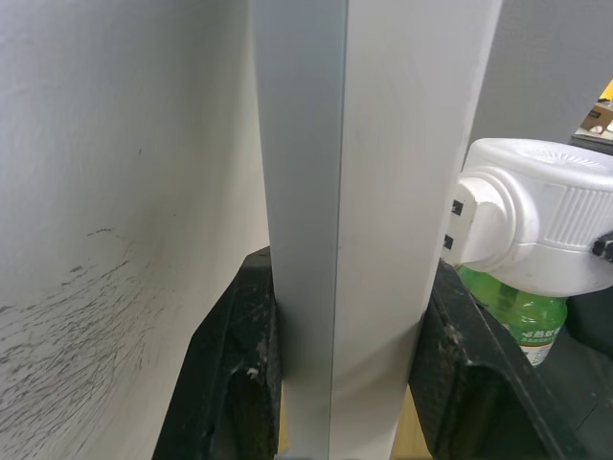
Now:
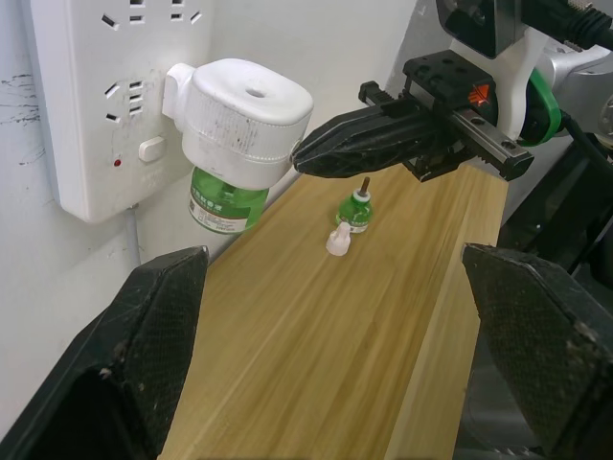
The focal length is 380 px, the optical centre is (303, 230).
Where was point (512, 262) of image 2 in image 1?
on the gripper
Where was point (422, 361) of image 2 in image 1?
out of view
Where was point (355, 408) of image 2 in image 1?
out of view
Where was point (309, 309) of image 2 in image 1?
out of view
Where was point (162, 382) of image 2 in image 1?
on the gripper
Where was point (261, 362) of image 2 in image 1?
out of view
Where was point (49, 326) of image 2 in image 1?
out of view
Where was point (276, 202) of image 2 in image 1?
hidden
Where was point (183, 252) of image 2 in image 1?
on the gripper
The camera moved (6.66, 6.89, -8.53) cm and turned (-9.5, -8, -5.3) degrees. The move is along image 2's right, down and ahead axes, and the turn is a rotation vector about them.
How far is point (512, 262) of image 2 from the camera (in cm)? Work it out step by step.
In image 1: it moves with the camera, so can't triangulate
Estimated depth ≈ 8.2 cm
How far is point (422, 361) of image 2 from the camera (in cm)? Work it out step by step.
In image 1: out of view, so can't triangulate
Estimated depth ≈ 38.1 cm
